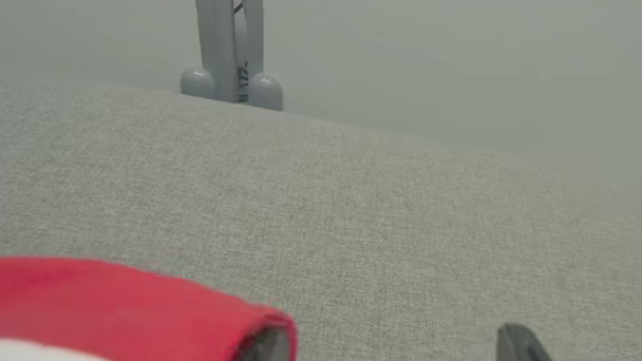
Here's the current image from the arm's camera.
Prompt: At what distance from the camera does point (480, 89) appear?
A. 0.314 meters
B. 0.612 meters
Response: B

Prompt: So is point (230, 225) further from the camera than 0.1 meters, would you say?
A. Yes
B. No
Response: A

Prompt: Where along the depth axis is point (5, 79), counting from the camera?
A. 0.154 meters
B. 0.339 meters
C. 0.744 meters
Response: B

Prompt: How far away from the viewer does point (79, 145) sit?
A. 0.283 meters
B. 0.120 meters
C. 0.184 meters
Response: A

